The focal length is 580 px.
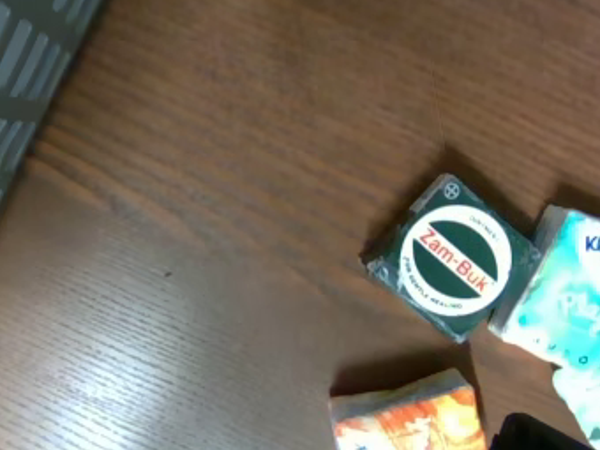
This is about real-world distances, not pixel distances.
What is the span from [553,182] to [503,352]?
0.10 meters

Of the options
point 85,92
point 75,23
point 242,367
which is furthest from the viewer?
point 242,367

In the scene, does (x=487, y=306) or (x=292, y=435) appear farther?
(x=292, y=435)

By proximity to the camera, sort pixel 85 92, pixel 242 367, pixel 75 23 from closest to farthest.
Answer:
1. pixel 75 23
2. pixel 85 92
3. pixel 242 367

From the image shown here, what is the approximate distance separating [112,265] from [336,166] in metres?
0.14

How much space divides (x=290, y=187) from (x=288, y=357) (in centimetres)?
9.6

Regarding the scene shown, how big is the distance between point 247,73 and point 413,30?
0.09 meters

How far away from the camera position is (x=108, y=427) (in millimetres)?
319

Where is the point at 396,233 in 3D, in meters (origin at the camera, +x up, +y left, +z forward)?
(-0.005, -0.048, 0.306)

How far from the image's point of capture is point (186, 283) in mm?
317

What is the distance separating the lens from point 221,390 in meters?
0.32

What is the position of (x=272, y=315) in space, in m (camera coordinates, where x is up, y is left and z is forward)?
(-0.051, 0.016, 0.324)

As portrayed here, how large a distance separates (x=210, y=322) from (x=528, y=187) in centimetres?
18.8

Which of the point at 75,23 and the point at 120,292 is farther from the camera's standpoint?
the point at 120,292

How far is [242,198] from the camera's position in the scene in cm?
31.7

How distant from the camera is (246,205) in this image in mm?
318

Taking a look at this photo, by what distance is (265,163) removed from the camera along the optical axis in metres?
0.32

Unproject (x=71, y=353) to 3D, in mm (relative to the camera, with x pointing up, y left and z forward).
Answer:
(-75, 132, 313)

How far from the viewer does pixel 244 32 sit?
311mm

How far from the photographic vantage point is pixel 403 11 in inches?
12.56

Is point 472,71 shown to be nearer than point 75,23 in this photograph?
No

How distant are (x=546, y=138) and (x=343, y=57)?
117 mm

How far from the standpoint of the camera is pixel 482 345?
1.107 feet
